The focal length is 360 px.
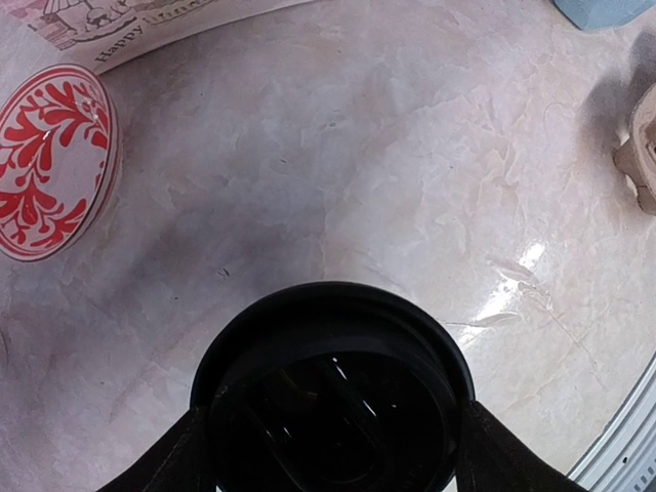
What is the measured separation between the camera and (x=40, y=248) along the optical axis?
0.161 meters

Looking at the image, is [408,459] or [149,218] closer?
[408,459]

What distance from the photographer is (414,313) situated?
3.91 inches

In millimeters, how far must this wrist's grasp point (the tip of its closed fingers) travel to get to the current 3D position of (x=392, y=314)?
36

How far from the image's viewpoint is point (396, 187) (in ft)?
0.688

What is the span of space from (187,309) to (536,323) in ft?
0.733

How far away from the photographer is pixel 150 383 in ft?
0.677

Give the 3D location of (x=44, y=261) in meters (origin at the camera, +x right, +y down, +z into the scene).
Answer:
(-0.207, 0.011, 0.207)

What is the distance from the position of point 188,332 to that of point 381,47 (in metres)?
0.220

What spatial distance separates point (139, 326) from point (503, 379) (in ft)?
0.781

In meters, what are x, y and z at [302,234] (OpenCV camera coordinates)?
(-0.015, -0.007, 0.209)

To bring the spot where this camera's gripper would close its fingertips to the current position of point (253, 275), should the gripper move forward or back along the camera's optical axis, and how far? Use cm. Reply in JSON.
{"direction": "forward", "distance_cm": 11.4}

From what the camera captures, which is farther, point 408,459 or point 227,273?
point 227,273

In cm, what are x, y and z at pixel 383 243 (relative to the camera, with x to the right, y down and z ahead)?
(3.2, -0.2, 20.9)

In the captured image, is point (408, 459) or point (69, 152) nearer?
point (408, 459)

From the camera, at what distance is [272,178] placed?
0.209 meters

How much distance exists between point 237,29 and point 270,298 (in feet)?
0.669

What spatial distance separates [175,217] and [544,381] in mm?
267

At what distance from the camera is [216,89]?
0.211 metres

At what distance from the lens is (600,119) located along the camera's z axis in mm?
212

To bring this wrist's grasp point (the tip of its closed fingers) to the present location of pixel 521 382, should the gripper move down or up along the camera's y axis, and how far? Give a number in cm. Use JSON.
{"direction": "down", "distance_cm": 4.0}

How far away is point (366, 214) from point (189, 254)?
0.109 m

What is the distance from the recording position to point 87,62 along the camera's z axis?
18.6 centimetres

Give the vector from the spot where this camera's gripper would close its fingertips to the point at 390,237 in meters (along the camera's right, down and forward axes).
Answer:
(0.034, -0.056, 0.115)

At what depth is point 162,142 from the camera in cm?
21.0
